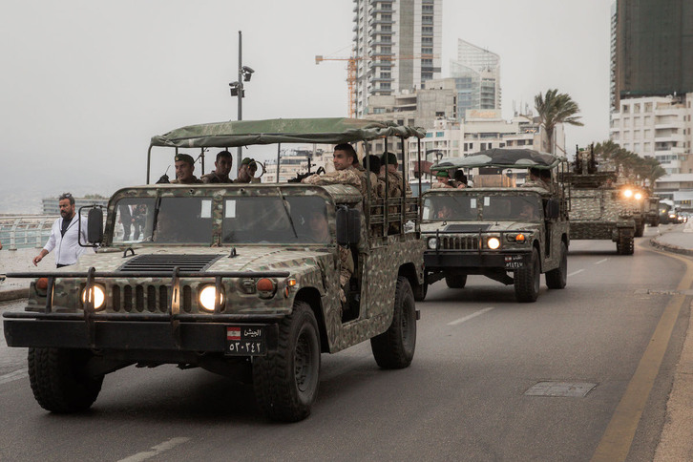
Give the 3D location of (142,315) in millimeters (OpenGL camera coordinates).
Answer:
(-1401, -581, -7367)

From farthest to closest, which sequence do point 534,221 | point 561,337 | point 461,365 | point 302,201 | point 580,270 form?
1. point 580,270
2. point 534,221
3. point 561,337
4. point 461,365
5. point 302,201

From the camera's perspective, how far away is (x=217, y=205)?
8.79 metres

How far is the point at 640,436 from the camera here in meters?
7.16

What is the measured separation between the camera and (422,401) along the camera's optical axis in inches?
339

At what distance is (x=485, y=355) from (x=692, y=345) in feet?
7.96

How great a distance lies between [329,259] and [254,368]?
1.35 meters

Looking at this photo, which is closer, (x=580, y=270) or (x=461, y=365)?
(x=461, y=365)

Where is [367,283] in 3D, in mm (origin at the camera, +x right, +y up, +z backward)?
(187, -454, -9352)

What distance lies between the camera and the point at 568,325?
1425 centimetres

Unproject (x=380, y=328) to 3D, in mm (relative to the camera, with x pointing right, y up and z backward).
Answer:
(307, -886, -9703)

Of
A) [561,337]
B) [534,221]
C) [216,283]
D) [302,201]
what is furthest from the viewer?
[534,221]

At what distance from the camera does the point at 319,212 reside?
870 cm

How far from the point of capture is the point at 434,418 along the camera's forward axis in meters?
7.86

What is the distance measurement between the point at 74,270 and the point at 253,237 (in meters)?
1.57

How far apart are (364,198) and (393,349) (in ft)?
5.23

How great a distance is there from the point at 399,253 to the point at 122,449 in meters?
4.32

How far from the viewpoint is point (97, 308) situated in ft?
24.7

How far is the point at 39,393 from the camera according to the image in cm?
784

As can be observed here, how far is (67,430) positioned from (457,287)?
14337 millimetres

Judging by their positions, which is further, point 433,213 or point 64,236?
point 433,213

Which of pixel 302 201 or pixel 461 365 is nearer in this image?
pixel 302 201

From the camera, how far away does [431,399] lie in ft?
28.5
